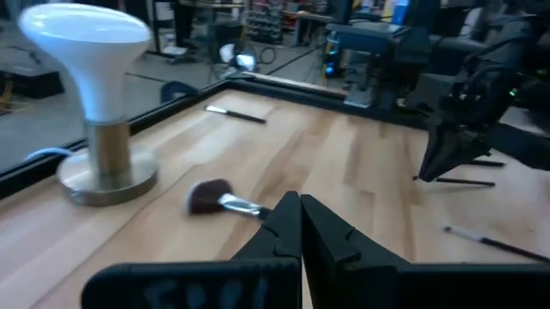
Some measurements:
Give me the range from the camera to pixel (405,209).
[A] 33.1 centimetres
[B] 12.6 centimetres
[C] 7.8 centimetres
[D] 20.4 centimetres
[A]
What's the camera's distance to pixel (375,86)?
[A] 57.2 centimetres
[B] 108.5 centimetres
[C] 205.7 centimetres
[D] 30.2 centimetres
[A]
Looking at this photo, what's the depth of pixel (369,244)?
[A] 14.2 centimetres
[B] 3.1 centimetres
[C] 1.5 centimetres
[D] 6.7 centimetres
[D]
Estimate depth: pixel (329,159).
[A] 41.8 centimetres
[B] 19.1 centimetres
[A]
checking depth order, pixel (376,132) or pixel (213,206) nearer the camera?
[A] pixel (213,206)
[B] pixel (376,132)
[A]
